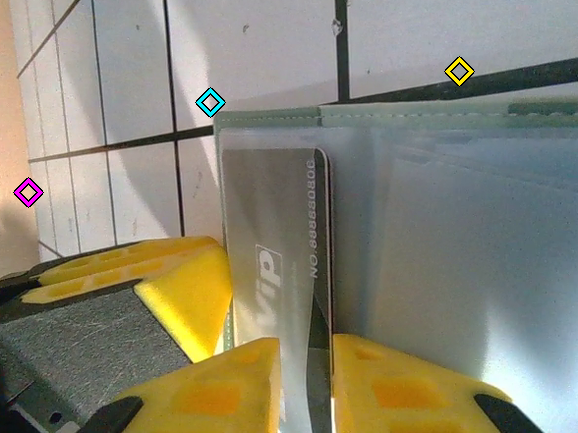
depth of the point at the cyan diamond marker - 0.15 metres
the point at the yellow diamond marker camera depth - 0.08 metres
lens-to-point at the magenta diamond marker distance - 0.56 metres
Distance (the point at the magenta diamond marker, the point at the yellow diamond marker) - 0.63 metres
